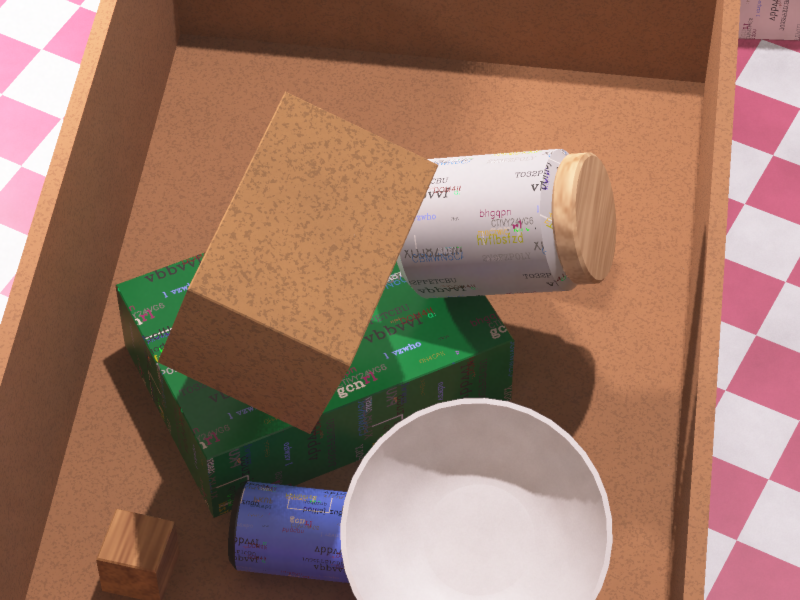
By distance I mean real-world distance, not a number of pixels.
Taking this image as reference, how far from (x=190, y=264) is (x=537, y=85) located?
32.1 cm

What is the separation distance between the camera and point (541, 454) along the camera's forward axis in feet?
4.34

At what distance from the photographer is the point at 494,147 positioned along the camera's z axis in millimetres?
1601

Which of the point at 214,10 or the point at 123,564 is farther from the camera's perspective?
the point at 214,10

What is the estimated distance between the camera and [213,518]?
1411 millimetres

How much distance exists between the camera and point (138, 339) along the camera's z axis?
1.44 metres

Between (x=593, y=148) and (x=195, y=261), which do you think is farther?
(x=593, y=148)

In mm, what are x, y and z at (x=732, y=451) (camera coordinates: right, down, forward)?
(208, 95, 1444)

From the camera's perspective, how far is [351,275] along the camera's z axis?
1255mm

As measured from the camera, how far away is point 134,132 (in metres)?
1.55

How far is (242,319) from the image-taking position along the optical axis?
123.2 centimetres

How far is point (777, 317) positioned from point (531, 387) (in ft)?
0.57

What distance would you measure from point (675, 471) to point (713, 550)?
59mm

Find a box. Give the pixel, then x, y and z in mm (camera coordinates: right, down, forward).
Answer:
(298, 263), at (-55, -20, 1250)

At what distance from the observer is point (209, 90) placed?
1636 mm

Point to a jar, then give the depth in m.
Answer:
[512, 225], 1.351 m

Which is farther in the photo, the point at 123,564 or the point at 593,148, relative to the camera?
the point at 593,148

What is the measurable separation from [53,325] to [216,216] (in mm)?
217

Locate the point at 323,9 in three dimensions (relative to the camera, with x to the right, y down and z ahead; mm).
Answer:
(-54, -205, 1633)
